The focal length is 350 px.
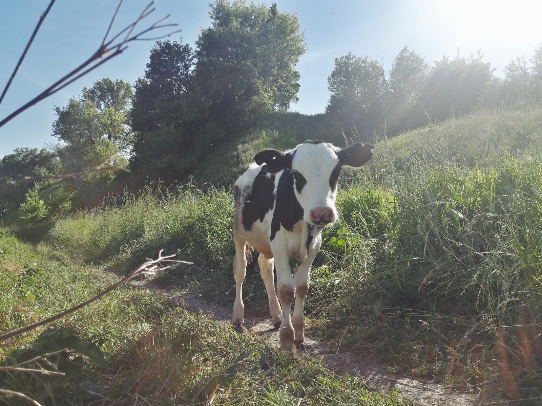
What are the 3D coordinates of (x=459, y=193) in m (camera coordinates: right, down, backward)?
(2.15, -0.11, -4.03)

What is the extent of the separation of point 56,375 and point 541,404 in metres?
2.88

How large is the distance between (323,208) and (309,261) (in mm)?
924

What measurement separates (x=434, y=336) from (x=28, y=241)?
17287 mm

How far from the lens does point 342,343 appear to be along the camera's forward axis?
11.5ft

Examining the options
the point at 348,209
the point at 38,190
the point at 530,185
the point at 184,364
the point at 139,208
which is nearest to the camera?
the point at 184,364

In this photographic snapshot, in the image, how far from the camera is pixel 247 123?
24.9m

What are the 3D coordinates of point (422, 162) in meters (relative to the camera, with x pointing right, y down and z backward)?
(2.11, -0.57, -4.95)

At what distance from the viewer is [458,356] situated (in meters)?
2.79

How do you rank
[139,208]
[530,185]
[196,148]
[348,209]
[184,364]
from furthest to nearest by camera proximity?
[196,148], [139,208], [348,209], [530,185], [184,364]

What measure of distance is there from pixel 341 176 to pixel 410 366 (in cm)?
667

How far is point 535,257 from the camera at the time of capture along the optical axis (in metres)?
2.98

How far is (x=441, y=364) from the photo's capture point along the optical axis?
276cm

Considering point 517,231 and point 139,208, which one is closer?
point 517,231

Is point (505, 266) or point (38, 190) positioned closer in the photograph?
point (505, 266)

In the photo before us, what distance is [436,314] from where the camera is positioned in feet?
10.8

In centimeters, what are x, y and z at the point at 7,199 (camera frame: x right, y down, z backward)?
(-2348, -29, -3156)

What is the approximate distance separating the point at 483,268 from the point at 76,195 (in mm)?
25526

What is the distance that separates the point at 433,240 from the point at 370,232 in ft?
4.63

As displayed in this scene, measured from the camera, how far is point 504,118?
942cm

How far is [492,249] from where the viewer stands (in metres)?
3.24

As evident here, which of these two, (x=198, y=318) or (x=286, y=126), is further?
(x=286, y=126)

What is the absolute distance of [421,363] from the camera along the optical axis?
2861 mm
